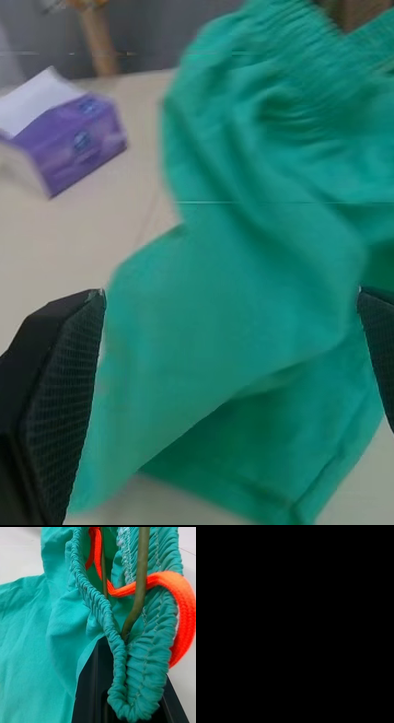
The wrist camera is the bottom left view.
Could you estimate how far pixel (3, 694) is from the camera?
I'd estimate 17.3cm.
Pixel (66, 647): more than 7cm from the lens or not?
Yes.
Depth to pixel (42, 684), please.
16.7cm or so.
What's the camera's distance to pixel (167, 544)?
6.4cm, roughly.
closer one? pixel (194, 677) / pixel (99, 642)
Pixel (99, 642) is closer to the camera.
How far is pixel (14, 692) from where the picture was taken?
17.0cm from the camera.
